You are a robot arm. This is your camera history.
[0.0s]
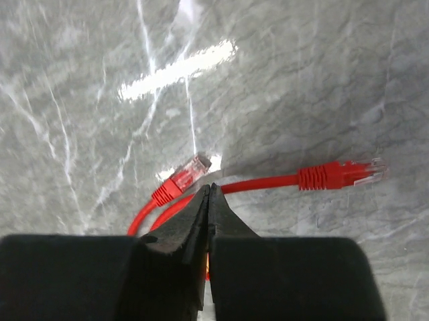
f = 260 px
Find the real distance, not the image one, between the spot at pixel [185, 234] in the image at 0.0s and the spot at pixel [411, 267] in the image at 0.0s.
15.3 cm
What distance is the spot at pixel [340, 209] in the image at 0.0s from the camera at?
15.3 cm
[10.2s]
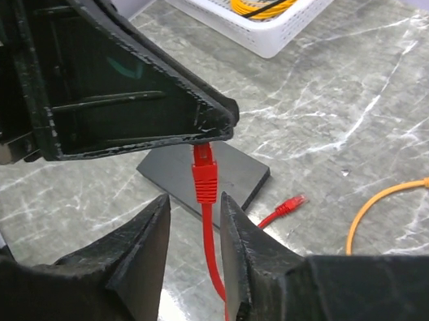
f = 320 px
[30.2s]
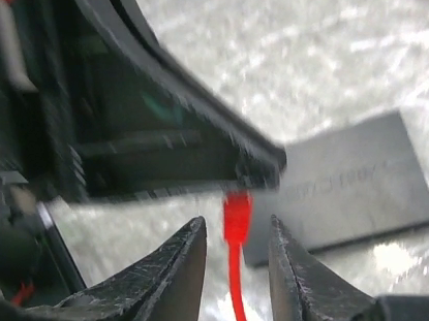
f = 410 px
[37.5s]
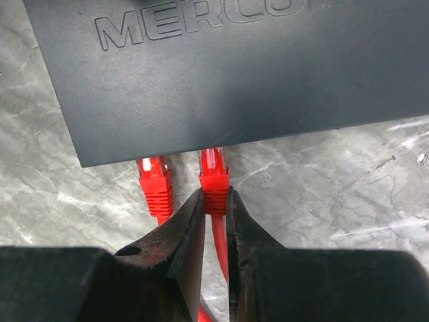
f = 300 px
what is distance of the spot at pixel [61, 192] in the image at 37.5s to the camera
16.6 cm
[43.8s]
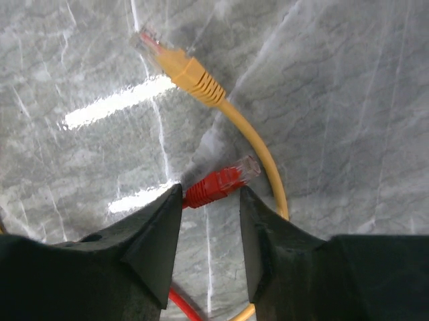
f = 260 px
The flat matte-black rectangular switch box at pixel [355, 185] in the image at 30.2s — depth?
32.7 cm
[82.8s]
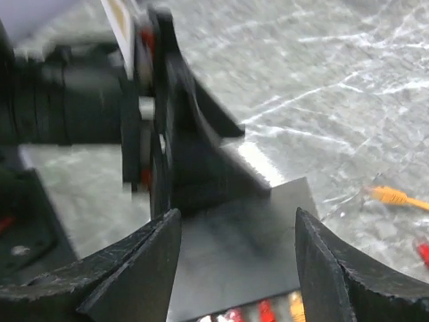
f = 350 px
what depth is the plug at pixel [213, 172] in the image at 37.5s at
13.6 cm
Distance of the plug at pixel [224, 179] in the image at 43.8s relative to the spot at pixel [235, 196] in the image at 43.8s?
2.6 cm
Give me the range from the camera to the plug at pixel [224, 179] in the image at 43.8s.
13.3 cm
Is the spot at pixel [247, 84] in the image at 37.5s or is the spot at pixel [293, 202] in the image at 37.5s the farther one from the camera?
the spot at pixel [293, 202] in the image at 37.5s
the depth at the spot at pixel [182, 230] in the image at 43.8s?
16.7 cm
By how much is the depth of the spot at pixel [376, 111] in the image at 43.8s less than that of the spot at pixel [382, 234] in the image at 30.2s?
17.6 cm
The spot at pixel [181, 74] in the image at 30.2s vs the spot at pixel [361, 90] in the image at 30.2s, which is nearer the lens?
the spot at pixel [181, 74] in the image at 30.2s
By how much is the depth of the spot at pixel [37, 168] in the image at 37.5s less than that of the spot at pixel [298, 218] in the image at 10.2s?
23.5 cm
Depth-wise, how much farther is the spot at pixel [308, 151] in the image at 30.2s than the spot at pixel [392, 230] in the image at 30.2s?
5.3 cm
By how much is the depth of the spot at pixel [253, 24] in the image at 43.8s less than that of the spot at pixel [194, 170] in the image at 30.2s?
4.9 cm
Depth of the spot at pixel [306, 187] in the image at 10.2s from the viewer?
41.3 cm
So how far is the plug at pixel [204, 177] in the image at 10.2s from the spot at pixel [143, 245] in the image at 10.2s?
7.7 cm
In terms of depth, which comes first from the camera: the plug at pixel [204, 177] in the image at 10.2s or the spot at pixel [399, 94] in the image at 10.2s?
the plug at pixel [204, 177] in the image at 10.2s
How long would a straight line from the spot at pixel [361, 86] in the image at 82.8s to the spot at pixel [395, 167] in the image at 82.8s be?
10.5 cm
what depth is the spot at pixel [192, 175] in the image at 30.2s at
17.1 cm
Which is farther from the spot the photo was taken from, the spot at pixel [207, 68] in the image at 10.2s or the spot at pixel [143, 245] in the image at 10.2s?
the spot at pixel [207, 68] in the image at 10.2s
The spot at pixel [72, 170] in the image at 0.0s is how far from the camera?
19.9 cm
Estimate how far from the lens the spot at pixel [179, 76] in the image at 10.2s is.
14.1 cm
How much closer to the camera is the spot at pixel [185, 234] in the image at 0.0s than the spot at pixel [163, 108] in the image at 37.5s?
3.9 cm
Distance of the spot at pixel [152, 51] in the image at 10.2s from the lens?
14.0 cm
